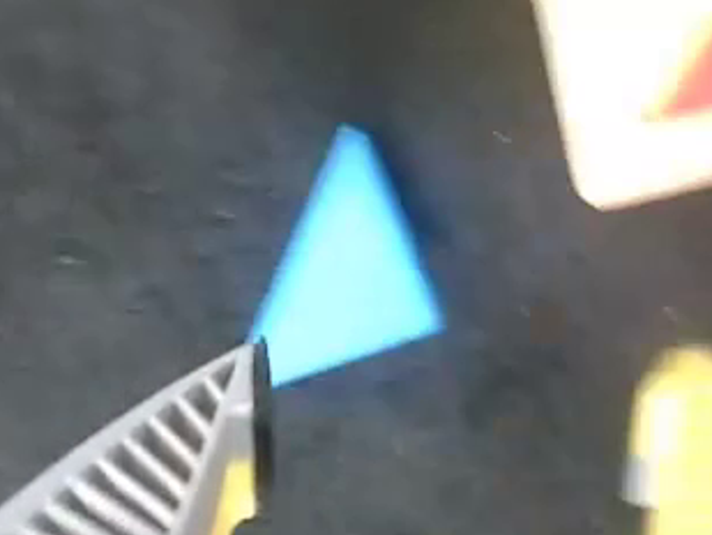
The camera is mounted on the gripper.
distance from camera to the surface at (415, 441): 6.9 inches
the surface at (137, 33) depth: 6.2 inches
the surface at (450, 231) to the surface at (114, 275) dist: 2.2 inches
3D dist the surface at (404, 480) to the surface at (132, 222): 2.5 inches
the surface at (450, 231) z distance from camera: 6.4 inches
3D dist the surface at (415, 441) to the surface at (14, 298): 2.8 inches
